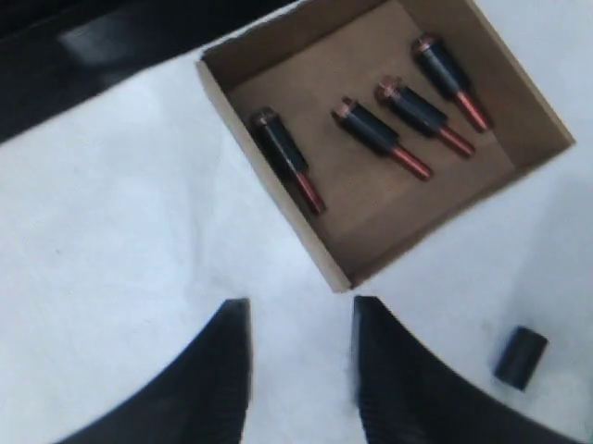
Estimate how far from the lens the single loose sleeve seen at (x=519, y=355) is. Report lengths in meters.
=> Its depth is about 0.266 m.
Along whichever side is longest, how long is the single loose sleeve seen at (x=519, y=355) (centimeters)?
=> It measures roughly 3.4 cm.
